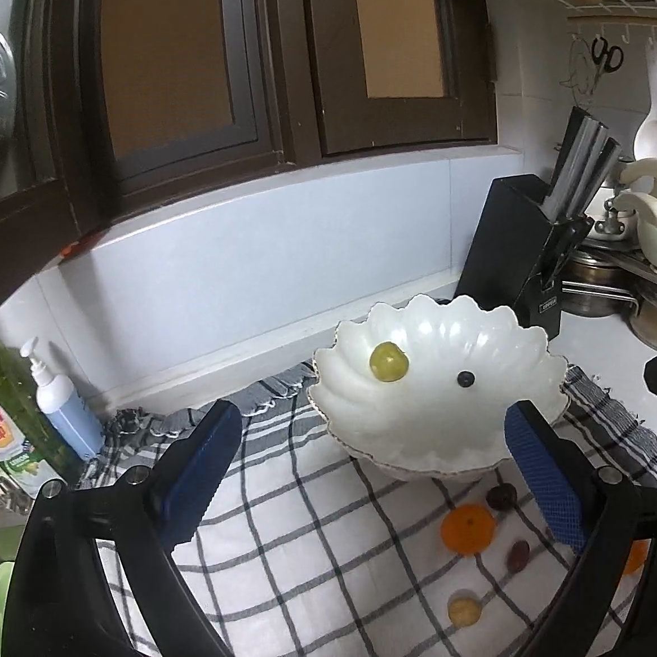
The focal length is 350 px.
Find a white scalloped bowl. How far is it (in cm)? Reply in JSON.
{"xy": [489, 336], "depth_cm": 44.5}
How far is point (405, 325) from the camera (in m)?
0.476
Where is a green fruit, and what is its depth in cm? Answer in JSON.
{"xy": [388, 363], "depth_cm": 41.5}
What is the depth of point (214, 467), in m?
0.086
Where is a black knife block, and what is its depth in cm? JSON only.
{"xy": [523, 252], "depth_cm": 39.7}
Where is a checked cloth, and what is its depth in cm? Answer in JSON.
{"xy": [320, 533], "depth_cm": 27.0}
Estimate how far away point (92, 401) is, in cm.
35.3
